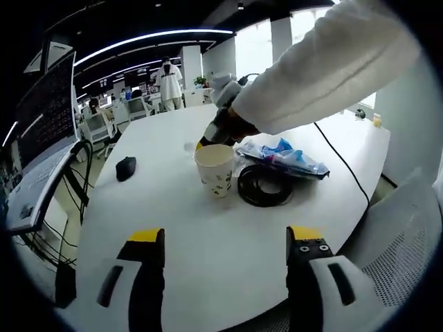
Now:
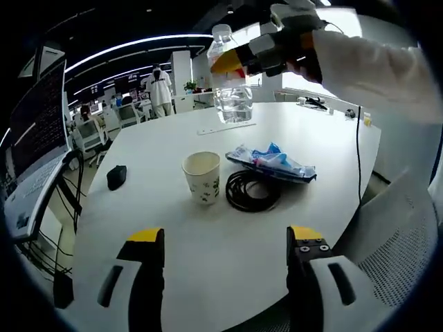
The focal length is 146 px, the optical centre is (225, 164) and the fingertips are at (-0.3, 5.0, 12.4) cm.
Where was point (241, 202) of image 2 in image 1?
[254, 196]
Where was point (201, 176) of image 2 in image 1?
[214, 168]
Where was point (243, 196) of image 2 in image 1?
[256, 190]
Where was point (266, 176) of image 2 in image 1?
[278, 172]
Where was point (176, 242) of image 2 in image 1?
[183, 236]
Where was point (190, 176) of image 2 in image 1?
[202, 167]
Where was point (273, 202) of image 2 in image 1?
[285, 197]
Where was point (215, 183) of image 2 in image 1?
[228, 176]
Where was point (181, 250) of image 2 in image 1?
[189, 243]
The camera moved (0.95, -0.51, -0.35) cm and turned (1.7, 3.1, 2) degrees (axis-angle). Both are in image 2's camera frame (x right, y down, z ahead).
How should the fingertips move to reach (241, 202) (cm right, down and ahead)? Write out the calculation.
Same point in image 1: (254, 196)
Lens distortion: small
Corrected for the turn = (254, 196) rotated by (-1.7, -3.1, -2) degrees = (247, 199)
Shift in x = 247 - 241 = 6 px, too small to triangulate
Depth by eye ≈ 26.1 cm
Right of the camera ≈ 3.1 cm
Down from the camera ≈ 6.9 cm
Offset = (right, down, depth) - fingertips = (3.1, 6.9, 26.1) - (-0.3, 5.0, 12.4) = (3.4, 1.9, 13.7) cm
If I closed now, would that point be between the fingertips? no
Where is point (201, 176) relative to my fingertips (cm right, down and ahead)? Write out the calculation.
Same point in image 1: (214, 168)
Lens distortion: small
Corrected for the turn = (214, 168) rotated by (-1.7, -3.1, -2) degrees = (206, 173)
Shift in x = 206 - 201 = 5 px, too small to triangulate
Depth by eye ≈ 22.1 cm
Right of the camera = (x - centre x) · depth / focal length = (201 - 225) · 22.1 / 146 = -3.6 cm
Down from the camera = (y - centre y) · depth / focal length = (176 - 164) · 22.1 / 146 = 1.8 cm
Offset = (right, down, depth) - fingertips = (-3.6, 1.8, 22.1) - (-0.3, 5.0, 12.4) = (-3.3, -3.2, 9.7) cm
If I closed now, would that point be between the fingertips? no
